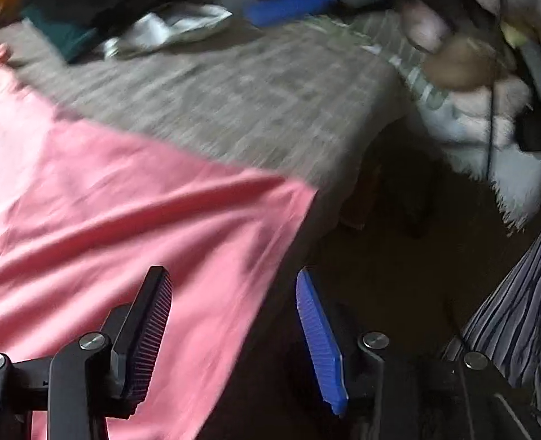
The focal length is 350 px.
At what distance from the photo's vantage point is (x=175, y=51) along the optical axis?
1.279ft

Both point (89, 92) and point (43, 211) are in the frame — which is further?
point (89, 92)

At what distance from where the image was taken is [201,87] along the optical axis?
1.125 feet

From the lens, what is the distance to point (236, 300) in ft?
0.57

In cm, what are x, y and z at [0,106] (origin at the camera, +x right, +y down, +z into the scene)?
(-26.7, -10.8, 25.4)

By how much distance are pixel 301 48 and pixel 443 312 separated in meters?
0.64

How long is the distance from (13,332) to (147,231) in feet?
0.34

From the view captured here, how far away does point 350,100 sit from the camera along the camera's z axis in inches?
15.40

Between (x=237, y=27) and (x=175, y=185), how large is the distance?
378 mm

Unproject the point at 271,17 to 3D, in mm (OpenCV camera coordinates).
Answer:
(4, -134, 205)

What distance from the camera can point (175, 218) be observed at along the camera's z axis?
212 mm

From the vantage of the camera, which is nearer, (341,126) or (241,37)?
(341,126)

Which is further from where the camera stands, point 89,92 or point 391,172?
point 391,172

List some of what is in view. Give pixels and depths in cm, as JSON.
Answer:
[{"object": "pink garment", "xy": [14, 205], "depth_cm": 19.1}, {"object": "bed", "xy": [241, 92], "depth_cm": 35.1}]

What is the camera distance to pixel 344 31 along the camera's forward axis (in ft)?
1.90

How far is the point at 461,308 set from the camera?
2.430 ft

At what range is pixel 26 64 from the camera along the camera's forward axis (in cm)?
32.3

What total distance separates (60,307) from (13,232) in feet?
0.22
